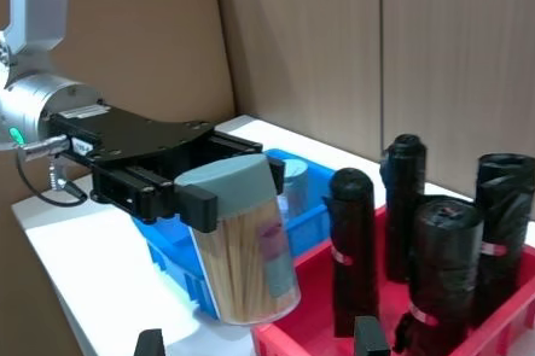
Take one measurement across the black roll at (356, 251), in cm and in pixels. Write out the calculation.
Actual span ≈ 3.7 cm
Edge pixels: (332, 252), (374, 251)
Span in pixels = √((374 − 332)² + (252 − 251)²) = 42 px
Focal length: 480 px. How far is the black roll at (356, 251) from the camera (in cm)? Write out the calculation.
Depth = focal length × actual span ÷ span in pixels = 480 × 3.7 ÷ 42 = 42.3 cm
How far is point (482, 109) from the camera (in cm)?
58.0
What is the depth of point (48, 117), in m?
0.306
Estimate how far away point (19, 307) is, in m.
0.861
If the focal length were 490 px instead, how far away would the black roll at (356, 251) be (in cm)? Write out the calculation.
Depth = focal length × actual span ÷ span in pixels = 490 × 3.7 ÷ 42 = 43.2 cm
